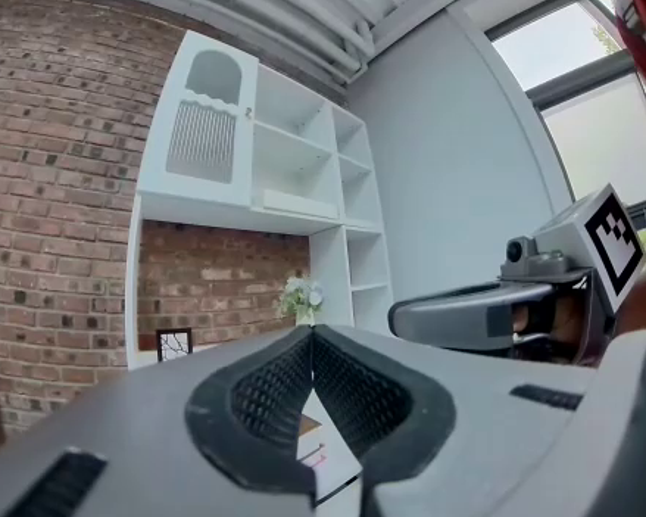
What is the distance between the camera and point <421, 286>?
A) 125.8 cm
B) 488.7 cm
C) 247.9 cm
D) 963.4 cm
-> A) 125.8 cm
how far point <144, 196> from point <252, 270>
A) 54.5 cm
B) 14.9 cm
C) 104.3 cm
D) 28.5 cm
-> A) 54.5 cm
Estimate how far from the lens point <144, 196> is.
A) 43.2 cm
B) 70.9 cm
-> A) 43.2 cm
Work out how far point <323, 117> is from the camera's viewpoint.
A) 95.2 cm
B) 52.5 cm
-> A) 95.2 cm
